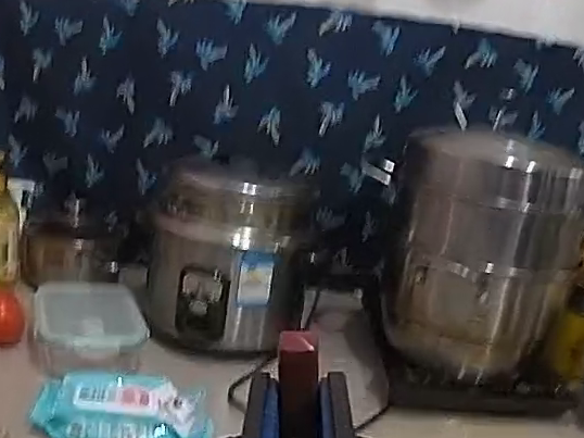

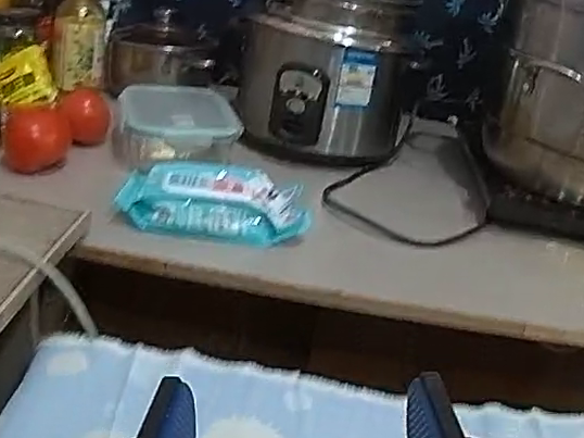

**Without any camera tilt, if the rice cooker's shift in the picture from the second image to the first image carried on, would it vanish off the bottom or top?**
Bottom

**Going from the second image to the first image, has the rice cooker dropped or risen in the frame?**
Dropped

